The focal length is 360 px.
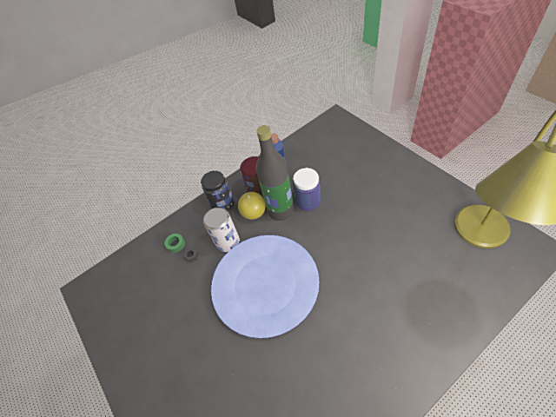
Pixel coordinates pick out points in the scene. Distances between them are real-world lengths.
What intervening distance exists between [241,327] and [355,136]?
68.4 cm

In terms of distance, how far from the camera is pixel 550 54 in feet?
7.023

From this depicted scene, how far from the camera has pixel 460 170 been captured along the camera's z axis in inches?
81.71

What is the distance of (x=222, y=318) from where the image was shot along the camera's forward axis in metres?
0.836

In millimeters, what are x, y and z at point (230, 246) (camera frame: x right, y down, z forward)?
(-124, 99, 935)

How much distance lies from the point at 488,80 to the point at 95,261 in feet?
7.749

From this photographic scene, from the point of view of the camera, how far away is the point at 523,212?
0.500 metres

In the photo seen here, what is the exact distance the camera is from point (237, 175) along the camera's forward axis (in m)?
1.110

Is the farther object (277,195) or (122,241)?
(122,241)

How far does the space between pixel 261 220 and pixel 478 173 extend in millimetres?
1610

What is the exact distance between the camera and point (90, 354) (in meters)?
0.844

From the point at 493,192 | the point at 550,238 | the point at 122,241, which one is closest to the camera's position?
the point at 493,192

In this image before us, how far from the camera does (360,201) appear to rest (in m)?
0.995

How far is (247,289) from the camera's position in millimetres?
882

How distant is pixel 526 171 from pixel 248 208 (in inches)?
24.74

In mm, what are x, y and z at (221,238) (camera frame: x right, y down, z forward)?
(-143, 75, 894)

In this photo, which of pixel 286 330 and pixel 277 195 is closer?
pixel 286 330
